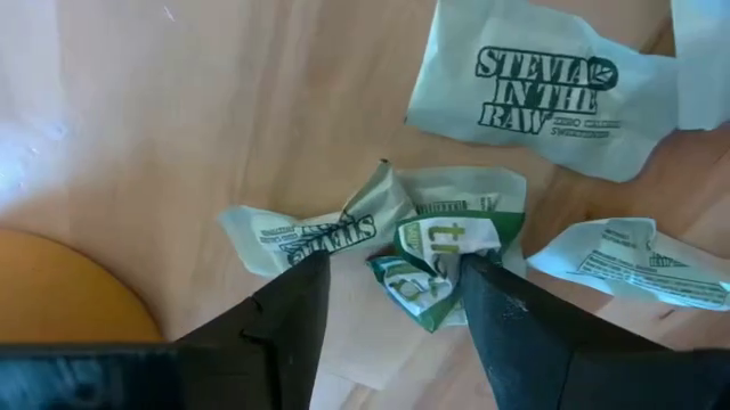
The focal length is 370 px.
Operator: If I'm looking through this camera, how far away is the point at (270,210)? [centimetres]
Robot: about 11.7 centimetres
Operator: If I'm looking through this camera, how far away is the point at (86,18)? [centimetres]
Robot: about 9.4 centimetres
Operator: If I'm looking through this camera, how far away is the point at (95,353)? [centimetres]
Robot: about 3.5 centimetres
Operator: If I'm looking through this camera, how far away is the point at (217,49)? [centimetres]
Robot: about 9.4 centimetres
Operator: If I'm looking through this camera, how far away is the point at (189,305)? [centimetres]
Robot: about 14.5 centimetres
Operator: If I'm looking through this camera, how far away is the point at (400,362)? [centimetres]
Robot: about 14.6 centimetres
